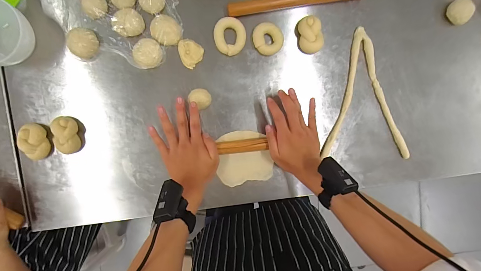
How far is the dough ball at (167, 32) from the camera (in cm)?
51.6
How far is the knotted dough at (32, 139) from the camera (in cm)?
50.8
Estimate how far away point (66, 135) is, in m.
0.494
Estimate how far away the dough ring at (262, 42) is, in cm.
54.6
